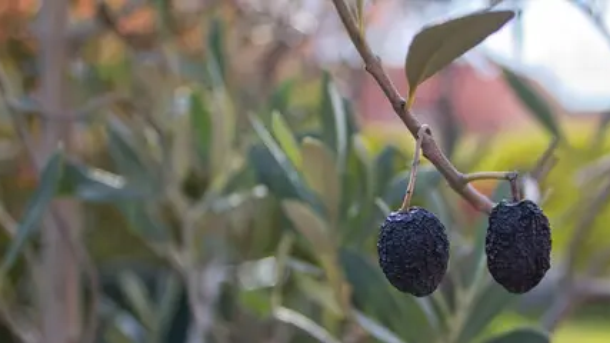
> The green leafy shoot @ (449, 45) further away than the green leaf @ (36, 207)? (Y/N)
N
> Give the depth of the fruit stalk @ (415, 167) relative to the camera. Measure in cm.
28.3cm
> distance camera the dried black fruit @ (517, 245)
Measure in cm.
28.1cm
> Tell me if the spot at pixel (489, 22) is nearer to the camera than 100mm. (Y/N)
N
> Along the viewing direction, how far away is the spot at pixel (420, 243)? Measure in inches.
11.3in
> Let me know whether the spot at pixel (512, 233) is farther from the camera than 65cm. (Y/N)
N
